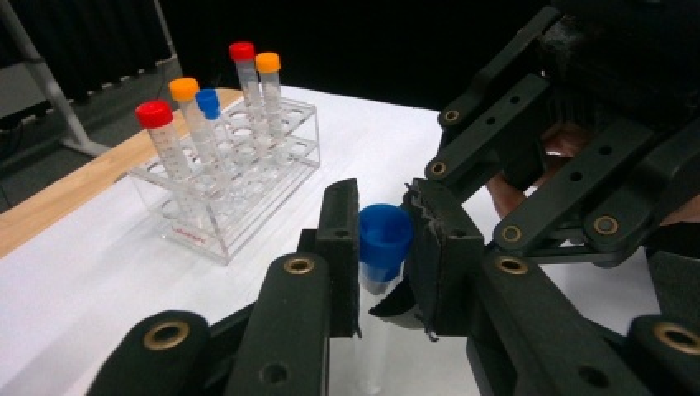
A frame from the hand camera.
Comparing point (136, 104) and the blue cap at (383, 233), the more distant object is point (136, 104).
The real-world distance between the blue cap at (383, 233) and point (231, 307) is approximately 208 mm.
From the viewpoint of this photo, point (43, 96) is 1422 mm away.
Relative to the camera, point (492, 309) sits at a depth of 63 mm.
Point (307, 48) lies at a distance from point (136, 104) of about 1295 mm.
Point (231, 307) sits 264 mm from the camera.
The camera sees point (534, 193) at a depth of 103 mm.
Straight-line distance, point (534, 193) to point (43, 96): 1881 mm.
